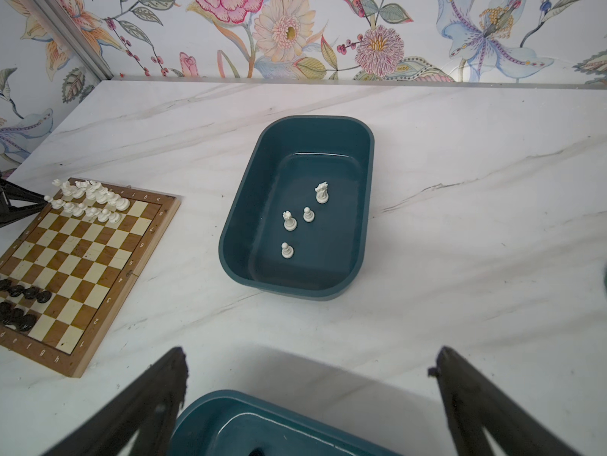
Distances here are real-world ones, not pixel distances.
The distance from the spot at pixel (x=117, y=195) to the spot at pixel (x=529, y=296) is 23.4 inches.
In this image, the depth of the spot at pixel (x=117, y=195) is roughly 17.0 inches.
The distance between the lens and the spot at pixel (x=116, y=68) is 26.9 inches.
